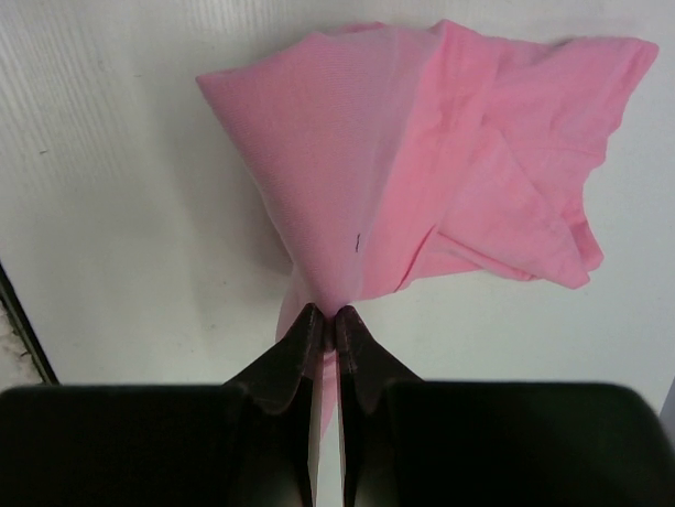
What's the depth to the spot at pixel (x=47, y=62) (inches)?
8.4 inches

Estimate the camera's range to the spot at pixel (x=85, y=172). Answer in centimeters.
24.1 centimeters

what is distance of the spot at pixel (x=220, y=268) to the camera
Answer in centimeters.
29.5 centimeters

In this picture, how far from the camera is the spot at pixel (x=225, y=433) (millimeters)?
32 millimeters

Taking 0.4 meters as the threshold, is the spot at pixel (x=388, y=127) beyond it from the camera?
no

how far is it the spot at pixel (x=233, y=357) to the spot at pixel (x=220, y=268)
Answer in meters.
0.078 meters

